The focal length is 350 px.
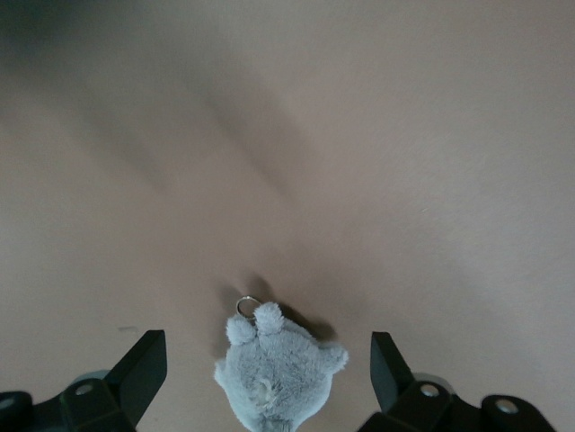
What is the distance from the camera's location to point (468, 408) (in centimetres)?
10.4

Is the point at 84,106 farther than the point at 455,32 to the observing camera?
Yes

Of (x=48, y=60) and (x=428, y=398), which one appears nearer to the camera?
(x=428, y=398)

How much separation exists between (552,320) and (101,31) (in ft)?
1.382

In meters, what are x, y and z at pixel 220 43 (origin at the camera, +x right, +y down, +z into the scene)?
(-0.049, -0.124, 0.243)

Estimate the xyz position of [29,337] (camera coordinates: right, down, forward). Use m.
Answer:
(-0.267, 0.120, 0.353)

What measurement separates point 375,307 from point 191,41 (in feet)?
0.836

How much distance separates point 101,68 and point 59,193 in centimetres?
11.2

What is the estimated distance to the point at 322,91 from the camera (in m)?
0.248

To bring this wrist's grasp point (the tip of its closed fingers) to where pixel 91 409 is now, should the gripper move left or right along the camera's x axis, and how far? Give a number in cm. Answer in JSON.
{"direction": "left", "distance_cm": 4.4}

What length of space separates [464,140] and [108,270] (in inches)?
12.45

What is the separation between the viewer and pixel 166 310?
0.325 meters

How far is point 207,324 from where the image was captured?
12.87 inches

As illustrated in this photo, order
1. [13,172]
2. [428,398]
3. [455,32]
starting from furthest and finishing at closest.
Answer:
[13,172]
[455,32]
[428,398]

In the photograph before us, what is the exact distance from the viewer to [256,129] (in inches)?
10.27

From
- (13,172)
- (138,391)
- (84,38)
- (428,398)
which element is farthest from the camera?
(13,172)

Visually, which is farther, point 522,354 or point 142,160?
point 522,354

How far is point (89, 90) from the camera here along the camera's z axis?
0.263 m

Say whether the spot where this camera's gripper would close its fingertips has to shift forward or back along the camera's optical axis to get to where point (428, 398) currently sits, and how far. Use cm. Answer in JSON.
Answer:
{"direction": "back", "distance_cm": 6.3}

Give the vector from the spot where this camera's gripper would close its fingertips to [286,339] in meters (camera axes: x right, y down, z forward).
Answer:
(0.007, 0.034, 0.116)

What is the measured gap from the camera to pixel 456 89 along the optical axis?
0.239m

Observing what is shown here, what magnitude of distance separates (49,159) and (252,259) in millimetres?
187

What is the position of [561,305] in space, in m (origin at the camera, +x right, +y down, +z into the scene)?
(0.224, 0.071, 0.286)

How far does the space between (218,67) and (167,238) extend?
0.145 m

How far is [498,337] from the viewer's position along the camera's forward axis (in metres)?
0.302

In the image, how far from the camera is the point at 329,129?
0.840ft

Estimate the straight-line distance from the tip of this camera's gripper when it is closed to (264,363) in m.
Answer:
0.120
